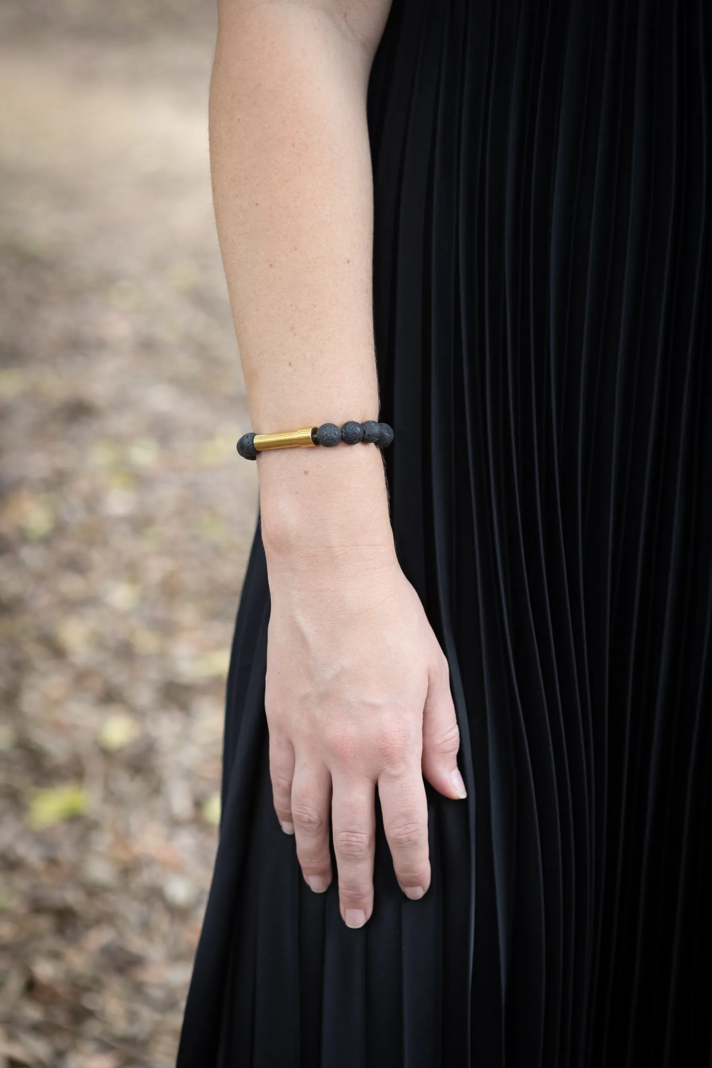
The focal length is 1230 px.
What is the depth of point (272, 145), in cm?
54.5
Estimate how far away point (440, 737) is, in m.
0.555
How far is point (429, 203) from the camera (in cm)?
58.9
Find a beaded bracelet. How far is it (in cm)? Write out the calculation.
Pixel: (317, 437)
Opposite edges: (237, 445), (392, 430)
Size in the image = √((392 − 237)² + (445 − 430)²) = 156 px
Physical size ≈ 6.9 cm
Depth = focal length × physical size ÷ size in the image = 1230 × 6.9 ÷ 156 = 54.4 cm
